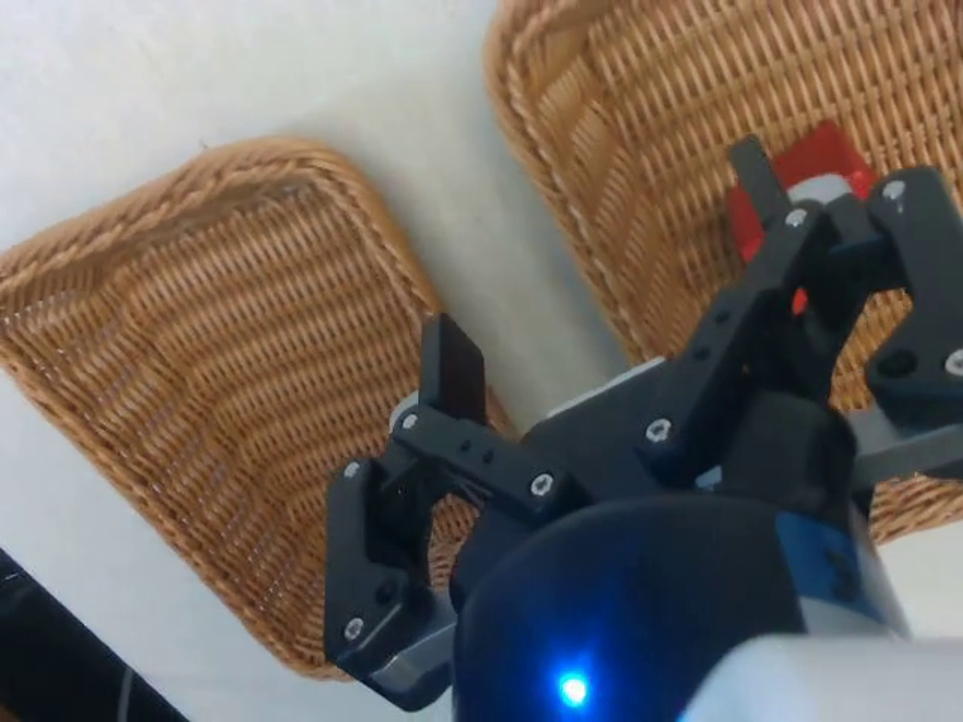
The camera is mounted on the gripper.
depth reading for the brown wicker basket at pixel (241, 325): 0.455 meters
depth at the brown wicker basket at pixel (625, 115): 0.373 meters
